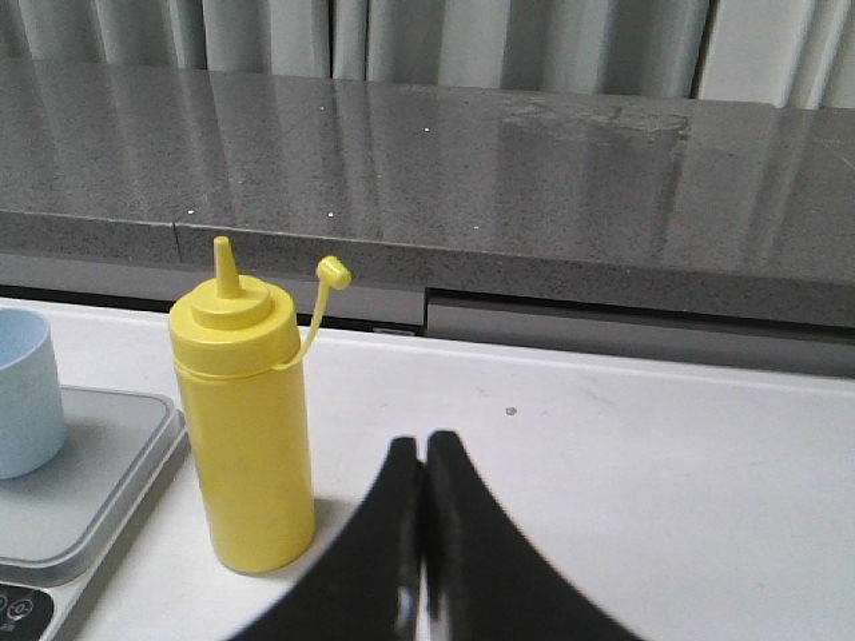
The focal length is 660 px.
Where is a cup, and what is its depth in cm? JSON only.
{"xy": [31, 401], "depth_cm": 37.4}
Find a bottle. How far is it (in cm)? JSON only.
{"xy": [238, 353], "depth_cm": 30.9}
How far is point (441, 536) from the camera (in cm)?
8.8
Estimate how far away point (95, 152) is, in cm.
74.1
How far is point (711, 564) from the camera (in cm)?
39.8
